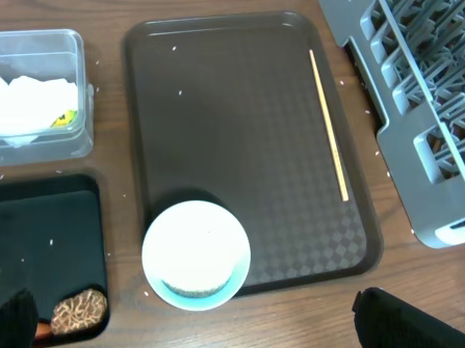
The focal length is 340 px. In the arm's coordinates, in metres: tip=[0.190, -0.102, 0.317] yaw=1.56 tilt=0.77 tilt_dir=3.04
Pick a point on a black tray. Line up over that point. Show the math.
Black tray: pixel (231, 146)
Going straight down, the gripper lands at: (173, 299)
Error right in the picture ≈ 0.076 m
Error up in the picture ≈ 0.200 m
Picture right, in the arm's axes = (cos(yaw), sin(yaw)) = (cos(1.56), sin(1.56)) = (0.011, 1.000)
Picture up, in the arm's axes = (-sin(yaw), cos(yaw)) = (-1.000, 0.011)
Move = error right × picture right + error up × picture up = 0.076 × (0.011, 1.000) + 0.200 × (-1.000, 0.011) = (-0.199, 0.078) m
Target = tip + move = (0.190, -0.102) + (-0.199, 0.078) = (-0.009, -0.024) m
Length of the move = √((-0.199)² + 0.078²) = 0.214 m
Lined up already (within 0.02 m)? 0.214 ≥ 0.02, so no
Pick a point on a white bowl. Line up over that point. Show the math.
White bowl: pixel (197, 228)
Going straight down, the gripper lands at: (173, 299)
Error right in the picture ≈ 0.027 m
Error up in the picture ≈ 0.083 m
Picture right, in the arm's axes = (cos(yaw), sin(yaw)) = (cos(1.56), sin(1.56)) = (0.011, 1.000)
Picture up, in the arm's axes = (-sin(yaw), cos(yaw)) = (-1.000, 0.011)
Move = error right × picture right + error up × picture up = 0.027 × (0.011, 1.000) + 0.083 × (-1.000, 0.011) = (-0.083, 0.028) m
Target = tip + move = (0.190, -0.102) + (-0.083, 0.028) = (0.107, -0.074) m
Length of the move = √((-0.083)² + 0.028²) = 0.088 m
Lined up already (within 0.02 m)? 0.088 ≥ 0.02, so no
